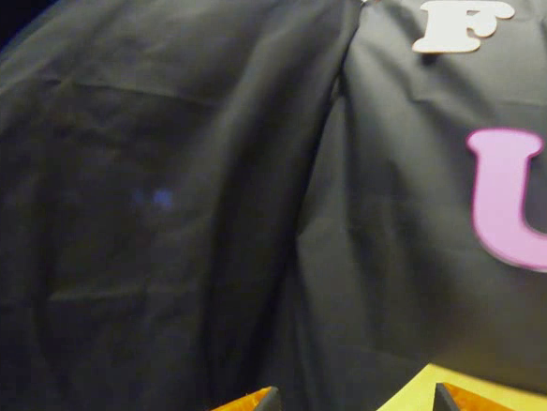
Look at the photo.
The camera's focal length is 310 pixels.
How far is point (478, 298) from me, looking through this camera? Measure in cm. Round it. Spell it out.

forty-six centimetres

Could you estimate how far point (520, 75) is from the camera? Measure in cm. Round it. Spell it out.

forty-two centimetres

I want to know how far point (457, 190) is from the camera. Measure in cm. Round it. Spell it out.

fifty-one centimetres

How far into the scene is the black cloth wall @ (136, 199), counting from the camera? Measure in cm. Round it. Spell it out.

fifty-one centimetres

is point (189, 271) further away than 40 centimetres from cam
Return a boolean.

true

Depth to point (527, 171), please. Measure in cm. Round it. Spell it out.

forty-one centimetres

